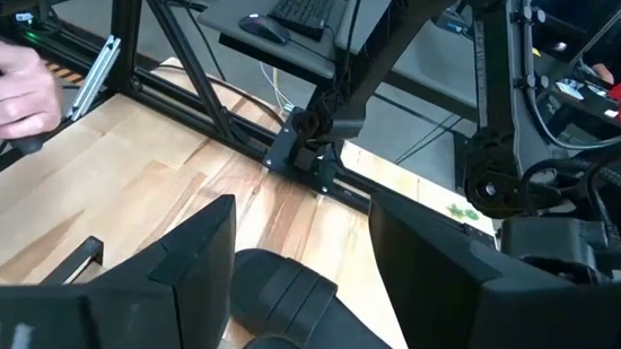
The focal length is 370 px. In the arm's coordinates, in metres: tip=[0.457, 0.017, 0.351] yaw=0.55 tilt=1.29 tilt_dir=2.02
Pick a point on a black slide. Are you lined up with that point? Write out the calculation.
Black slide: pixel (287, 307)
Where the gripper would land if lowered straight down: below the picture
Offset right in the picture ≈ 0.107 m
Offset up in the picture ≈ 0.135 m
Picture right, in the arm's axes = (cos(yaw), sin(yaw)) = (cos(0.55), sin(0.55)) = (0.853, 0.523)
Picture up, in the arm's axes = (-sin(yaw), cos(yaw)) = (-0.523, 0.853)
Move = offset right · picture right + offset up · picture up = 0.107 · (0.853, 0.523) + 0.135 · (-0.523, 0.853) = (0.021, 0.171) m
Target = tip + move = (0.457, 0.017) + (0.021, 0.171) = (0.478, 0.188) m
Length of the move = √(0.021² + 0.171²) = 0.172 m
Lined up (within 0.02 m)? 0.172 ≥ 0.02, so no
